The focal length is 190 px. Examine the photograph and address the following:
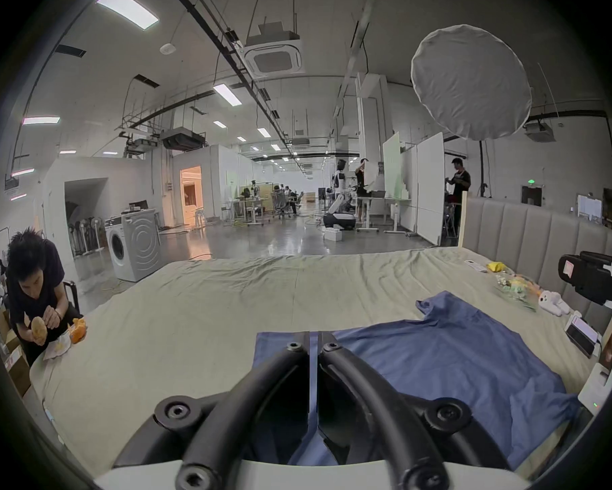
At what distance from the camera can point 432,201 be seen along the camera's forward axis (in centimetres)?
261.7

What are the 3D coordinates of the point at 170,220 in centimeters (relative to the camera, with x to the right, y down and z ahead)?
(-523.6, -96.8, 621.7)

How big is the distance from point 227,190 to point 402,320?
7.565 metres

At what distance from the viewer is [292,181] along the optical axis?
7171 millimetres

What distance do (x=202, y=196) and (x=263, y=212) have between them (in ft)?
8.198

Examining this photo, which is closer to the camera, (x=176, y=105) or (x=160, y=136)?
(x=176, y=105)

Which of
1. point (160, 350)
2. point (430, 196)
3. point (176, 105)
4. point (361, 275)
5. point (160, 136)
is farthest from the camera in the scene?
point (160, 136)

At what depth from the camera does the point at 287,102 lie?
595.7cm

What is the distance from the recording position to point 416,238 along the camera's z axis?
3288 mm

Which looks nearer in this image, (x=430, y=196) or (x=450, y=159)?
(x=430, y=196)

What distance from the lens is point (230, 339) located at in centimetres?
42.7

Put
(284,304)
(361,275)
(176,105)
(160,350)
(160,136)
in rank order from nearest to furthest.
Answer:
1. (160,350)
2. (284,304)
3. (361,275)
4. (176,105)
5. (160,136)

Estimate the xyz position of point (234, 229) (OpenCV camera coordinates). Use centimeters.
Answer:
(-202.6, -43.7, 517.0)

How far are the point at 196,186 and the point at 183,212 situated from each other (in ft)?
3.641

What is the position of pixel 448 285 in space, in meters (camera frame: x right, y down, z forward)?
(0.557, 0.157, 0.604)

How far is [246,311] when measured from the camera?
21.98 inches

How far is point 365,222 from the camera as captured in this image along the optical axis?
4.215m

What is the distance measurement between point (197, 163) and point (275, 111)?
3.661 metres

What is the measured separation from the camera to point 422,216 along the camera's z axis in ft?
10.013

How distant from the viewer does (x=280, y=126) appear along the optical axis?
7067 millimetres

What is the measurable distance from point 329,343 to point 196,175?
8.237 m

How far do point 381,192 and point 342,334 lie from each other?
425.2 cm
